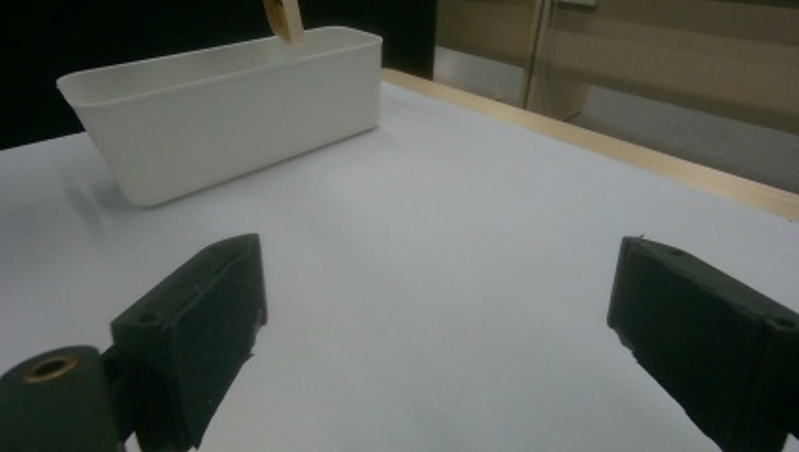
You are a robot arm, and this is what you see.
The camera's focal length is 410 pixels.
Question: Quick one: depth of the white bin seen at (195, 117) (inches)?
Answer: Roughly 13.0 inches.

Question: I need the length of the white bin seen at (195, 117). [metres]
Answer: My estimate is 0.255 metres.

